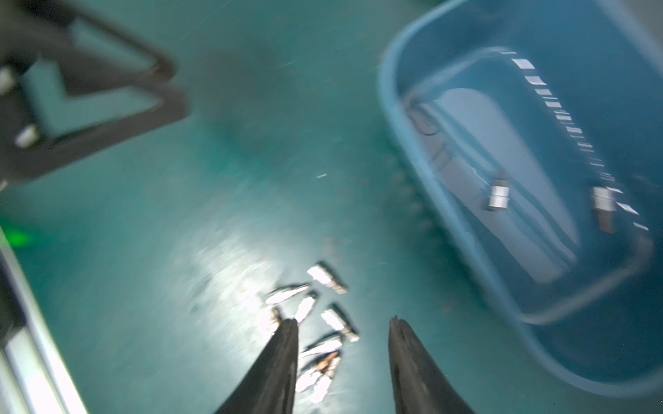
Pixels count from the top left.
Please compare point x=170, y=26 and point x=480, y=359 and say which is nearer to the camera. I'd say point x=480, y=359.
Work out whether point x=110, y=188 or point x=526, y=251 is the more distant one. Point x=110, y=188 is deeper.
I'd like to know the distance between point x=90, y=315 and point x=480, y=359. Close to 0.357 metres.
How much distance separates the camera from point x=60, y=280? It's 0.229 metres away.
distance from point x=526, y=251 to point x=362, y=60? About 0.229 metres, straight-line.
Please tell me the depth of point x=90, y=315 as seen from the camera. The depth is 0.222 metres.
